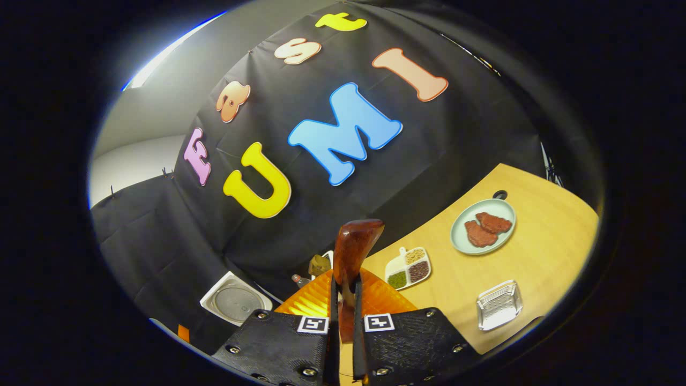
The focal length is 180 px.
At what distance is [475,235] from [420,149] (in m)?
0.372

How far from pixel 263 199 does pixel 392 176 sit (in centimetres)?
57.9

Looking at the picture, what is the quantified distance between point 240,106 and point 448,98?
35.85 inches

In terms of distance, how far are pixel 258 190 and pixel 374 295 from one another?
0.779 m

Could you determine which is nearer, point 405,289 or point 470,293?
point 470,293

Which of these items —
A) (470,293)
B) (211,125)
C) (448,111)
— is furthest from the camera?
(211,125)

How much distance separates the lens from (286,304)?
0.261ft

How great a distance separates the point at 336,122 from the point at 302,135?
0.484 ft

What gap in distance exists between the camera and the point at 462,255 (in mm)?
348

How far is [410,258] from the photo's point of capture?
1.601 feet

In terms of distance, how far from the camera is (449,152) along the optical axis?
525mm

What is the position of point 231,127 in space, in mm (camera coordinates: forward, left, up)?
(667, 564, 386)

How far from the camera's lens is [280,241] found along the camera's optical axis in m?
0.823

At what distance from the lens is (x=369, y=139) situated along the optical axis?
0.580 m

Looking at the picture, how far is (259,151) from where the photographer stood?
674 millimetres

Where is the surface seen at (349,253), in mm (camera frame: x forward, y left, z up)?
(97, -3, -38)

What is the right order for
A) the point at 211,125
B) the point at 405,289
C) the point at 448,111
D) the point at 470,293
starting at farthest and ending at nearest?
the point at 211,125 > the point at 448,111 > the point at 405,289 > the point at 470,293

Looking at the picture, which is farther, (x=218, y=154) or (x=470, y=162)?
(x=218, y=154)

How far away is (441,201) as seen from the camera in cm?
58.8

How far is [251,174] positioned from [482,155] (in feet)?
3.255

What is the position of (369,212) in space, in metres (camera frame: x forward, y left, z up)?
(0.665, -0.099, -0.073)

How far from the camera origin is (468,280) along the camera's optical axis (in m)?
0.274

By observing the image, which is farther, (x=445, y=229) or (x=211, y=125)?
(x=211, y=125)
